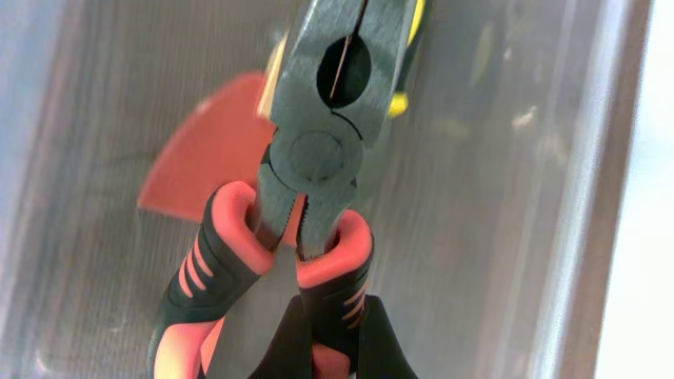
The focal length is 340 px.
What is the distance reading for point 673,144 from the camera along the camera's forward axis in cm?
27.1

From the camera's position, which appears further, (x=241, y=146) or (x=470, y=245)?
(x=470, y=245)

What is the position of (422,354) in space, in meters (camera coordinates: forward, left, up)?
(0.217, -0.057, -0.106)

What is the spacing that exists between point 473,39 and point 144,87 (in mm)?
197

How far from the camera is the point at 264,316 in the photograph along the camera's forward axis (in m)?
0.173

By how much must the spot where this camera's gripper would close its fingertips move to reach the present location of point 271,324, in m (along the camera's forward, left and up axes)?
(0.080, 0.032, -0.035)

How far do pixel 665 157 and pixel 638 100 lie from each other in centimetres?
5.5

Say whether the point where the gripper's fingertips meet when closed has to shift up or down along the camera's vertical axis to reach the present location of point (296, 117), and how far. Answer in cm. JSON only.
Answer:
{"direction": "up", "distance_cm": 4.9}

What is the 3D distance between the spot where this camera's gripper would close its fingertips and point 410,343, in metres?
0.142

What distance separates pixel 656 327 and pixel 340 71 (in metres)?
0.349

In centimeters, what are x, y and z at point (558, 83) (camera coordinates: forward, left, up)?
(26.0, -17.3, 8.0)

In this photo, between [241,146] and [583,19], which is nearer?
[241,146]

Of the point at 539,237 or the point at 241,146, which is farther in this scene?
the point at 539,237

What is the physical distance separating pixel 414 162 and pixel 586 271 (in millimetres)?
200

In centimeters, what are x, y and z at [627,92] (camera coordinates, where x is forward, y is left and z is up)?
(29.8, -25.9, 8.5)

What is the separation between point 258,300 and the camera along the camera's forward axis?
171 mm

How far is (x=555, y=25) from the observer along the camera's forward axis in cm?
25.7

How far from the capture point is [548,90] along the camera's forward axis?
10.06 inches

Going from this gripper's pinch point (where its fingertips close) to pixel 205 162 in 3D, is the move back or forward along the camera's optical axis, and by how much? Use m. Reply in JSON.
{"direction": "forward", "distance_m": 0.052}

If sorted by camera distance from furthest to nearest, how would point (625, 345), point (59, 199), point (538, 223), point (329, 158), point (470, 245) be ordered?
point (625, 345)
point (538, 223)
point (470, 245)
point (59, 199)
point (329, 158)

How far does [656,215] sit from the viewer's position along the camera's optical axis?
27.4 cm

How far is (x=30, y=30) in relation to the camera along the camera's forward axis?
0.132 meters

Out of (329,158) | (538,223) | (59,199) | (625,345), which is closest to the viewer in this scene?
(329,158)

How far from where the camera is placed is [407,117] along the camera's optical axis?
20.4 cm

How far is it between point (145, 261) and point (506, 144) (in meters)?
0.232

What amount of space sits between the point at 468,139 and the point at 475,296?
4.22 inches

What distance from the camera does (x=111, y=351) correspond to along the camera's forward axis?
147mm
